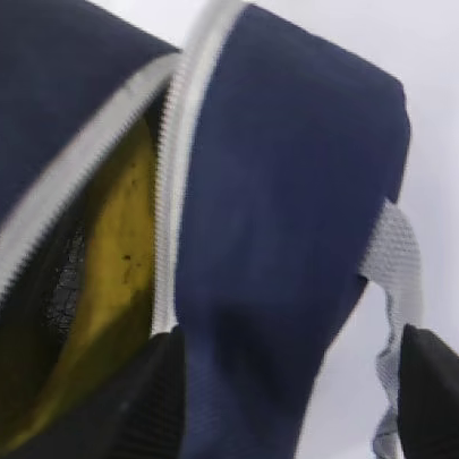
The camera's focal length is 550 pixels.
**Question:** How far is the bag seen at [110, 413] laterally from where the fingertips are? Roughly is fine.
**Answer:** 3 cm to the left

